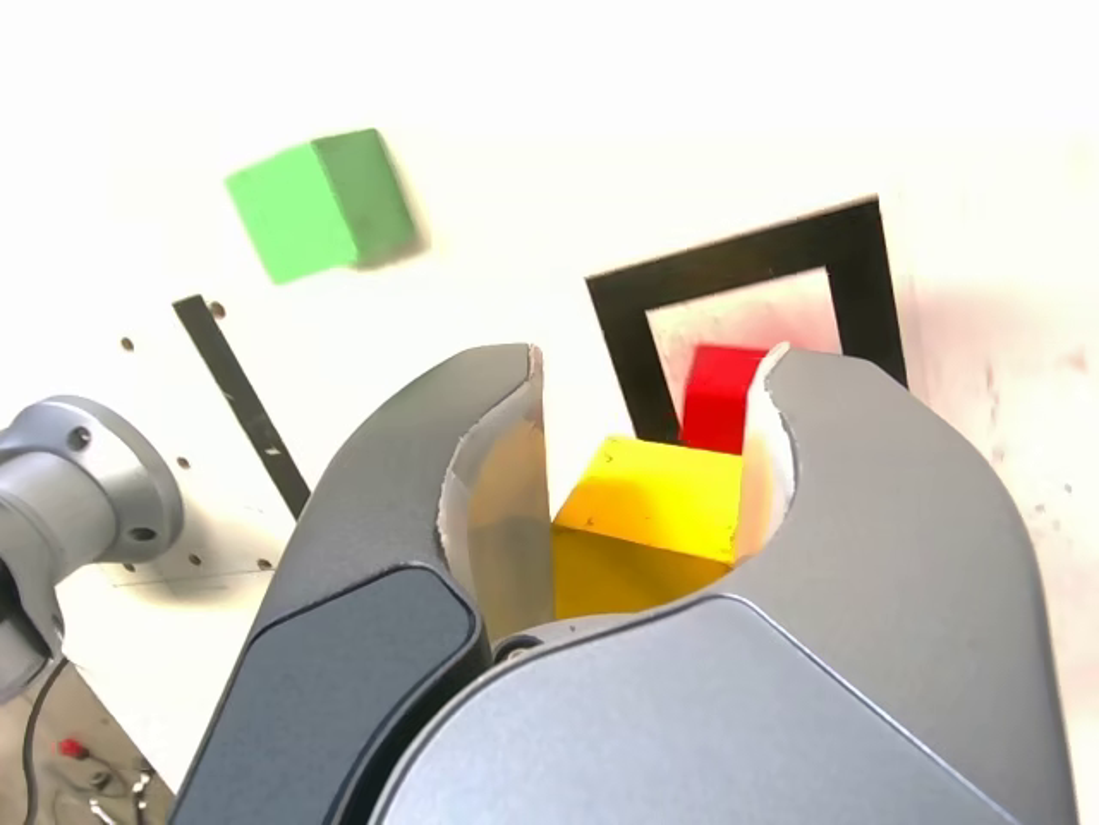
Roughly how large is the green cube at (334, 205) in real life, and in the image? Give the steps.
Physical size ≈ 5.5 cm
Endpoints: (252, 237), (398, 181)
Size in pixels = sqrt((398 - 252)^2 + (237 - 181)^2) = 156 px
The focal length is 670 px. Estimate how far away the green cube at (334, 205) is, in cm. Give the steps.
Distance from the camera = focal length * physical size / size in pixels = 670 * 5.5 / 156 = 23.6 cm
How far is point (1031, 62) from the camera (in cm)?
17.9
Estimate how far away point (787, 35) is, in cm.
19.2
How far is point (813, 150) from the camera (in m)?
0.204
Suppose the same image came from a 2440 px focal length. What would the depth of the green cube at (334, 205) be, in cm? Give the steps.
Distance from the camera = focal length * physical size / size in pixels = 2440 * 5.5 / 156 = 86.0 cm
